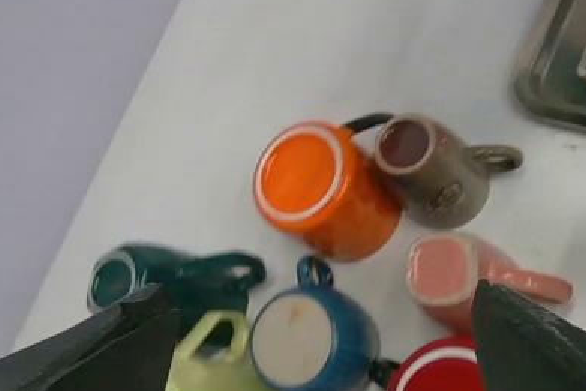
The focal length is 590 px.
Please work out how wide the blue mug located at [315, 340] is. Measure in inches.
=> Just about 3.2 in.
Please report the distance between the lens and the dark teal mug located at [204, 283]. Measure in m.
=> The camera is 0.451 m from the dark teal mug located at [204, 283].
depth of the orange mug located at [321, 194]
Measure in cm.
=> Its depth is about 39.2 cm.
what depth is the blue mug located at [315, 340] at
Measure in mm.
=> The blue mug located at [315, 340] sits about 387 mm away.
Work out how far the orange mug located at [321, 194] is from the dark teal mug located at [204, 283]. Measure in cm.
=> 12.6 cm or so.
